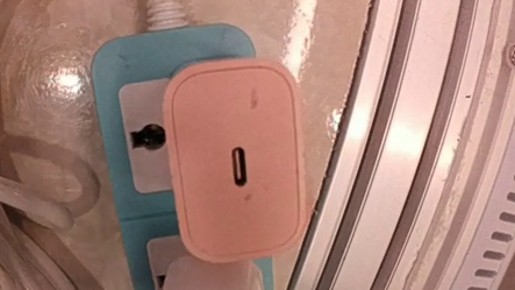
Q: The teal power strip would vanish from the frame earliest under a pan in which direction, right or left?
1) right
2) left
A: 1) right
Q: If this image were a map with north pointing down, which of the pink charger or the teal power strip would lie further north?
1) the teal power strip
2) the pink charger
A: 2) the pink charger
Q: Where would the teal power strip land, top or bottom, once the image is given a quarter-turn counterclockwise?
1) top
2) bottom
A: 2) bottom
